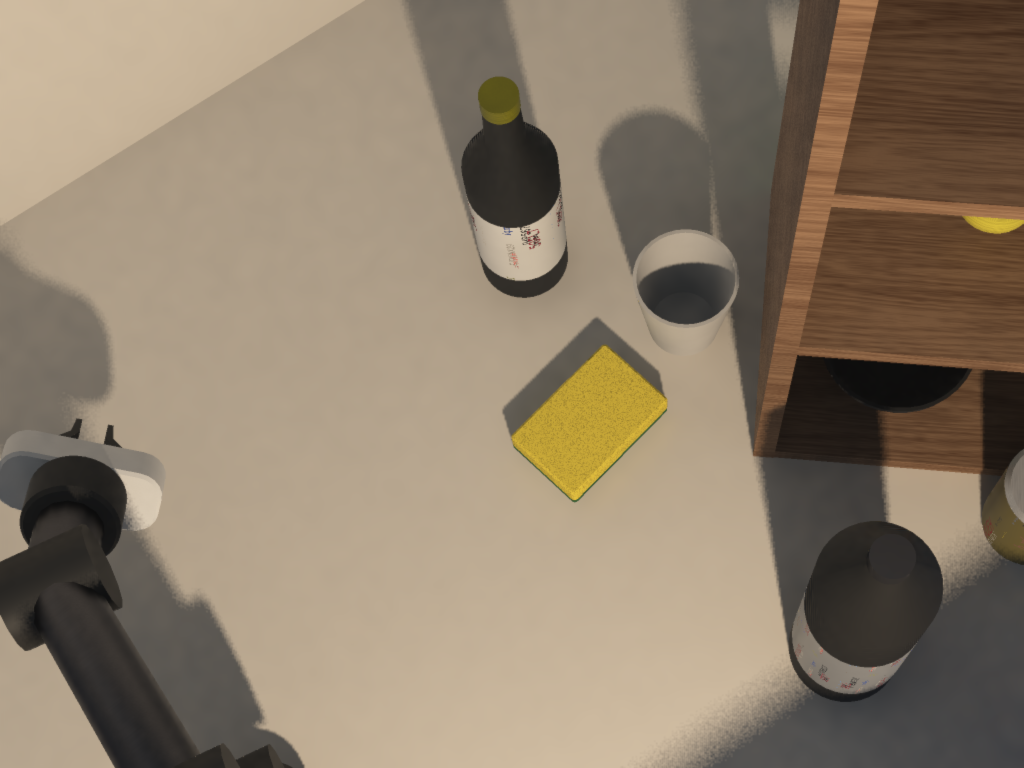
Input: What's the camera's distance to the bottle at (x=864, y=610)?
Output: ~122 cm.
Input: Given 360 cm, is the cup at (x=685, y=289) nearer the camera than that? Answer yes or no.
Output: Yes.
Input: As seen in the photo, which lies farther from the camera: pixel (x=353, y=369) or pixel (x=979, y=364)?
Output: Pixel (x=353, y=369).
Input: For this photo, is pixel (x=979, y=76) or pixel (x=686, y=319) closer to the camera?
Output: Pixel (x=979, y=76).
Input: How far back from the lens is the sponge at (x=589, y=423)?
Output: ~152 cm.
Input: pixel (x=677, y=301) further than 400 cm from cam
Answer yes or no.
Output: No.
